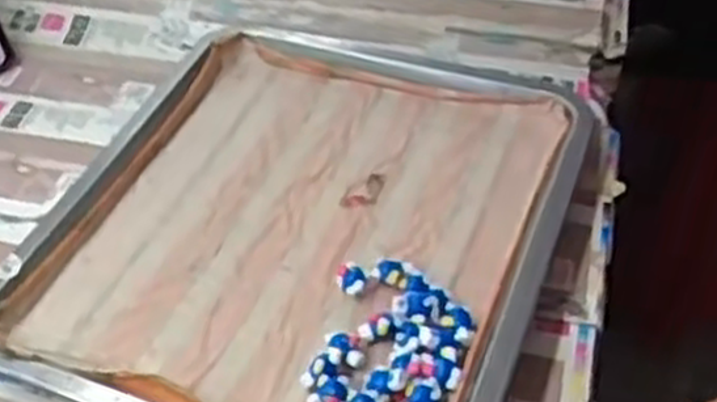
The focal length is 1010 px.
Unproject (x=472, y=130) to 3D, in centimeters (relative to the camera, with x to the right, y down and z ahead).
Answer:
(6.8, -4.3, 61.8)

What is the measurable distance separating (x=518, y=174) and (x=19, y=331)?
0.287 meters

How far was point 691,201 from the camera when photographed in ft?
4.217

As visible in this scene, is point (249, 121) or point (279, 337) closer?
point (279, 337)

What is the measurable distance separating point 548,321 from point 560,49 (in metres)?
0.193

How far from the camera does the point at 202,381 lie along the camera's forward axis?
0.500 m

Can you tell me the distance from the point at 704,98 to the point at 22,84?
0.790 meters

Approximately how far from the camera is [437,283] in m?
0.525

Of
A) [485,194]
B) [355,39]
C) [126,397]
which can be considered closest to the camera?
[126,397]

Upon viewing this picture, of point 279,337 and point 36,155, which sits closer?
point 279,337

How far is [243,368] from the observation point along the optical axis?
0.506 meters

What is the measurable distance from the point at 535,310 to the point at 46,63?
37.2 cm

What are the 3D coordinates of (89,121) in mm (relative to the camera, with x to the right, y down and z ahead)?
(-174, -52, 641)

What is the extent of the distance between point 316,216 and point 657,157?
0.748m

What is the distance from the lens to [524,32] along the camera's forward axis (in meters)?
0.649

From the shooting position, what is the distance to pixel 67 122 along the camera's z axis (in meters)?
0.640

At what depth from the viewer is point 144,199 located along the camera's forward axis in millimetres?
586

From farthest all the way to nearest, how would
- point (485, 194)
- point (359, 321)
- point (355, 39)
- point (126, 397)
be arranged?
point (355, 39)
point (485, 194)
point (359, 321)
point (126, 397)

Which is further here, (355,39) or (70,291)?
(355,39)

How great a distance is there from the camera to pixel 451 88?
0.636 meters

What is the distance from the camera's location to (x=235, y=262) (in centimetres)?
56.1

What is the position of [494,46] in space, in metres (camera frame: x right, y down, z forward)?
(0.085, -0.098, 0.647)

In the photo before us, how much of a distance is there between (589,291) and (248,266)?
17.8 centimetres
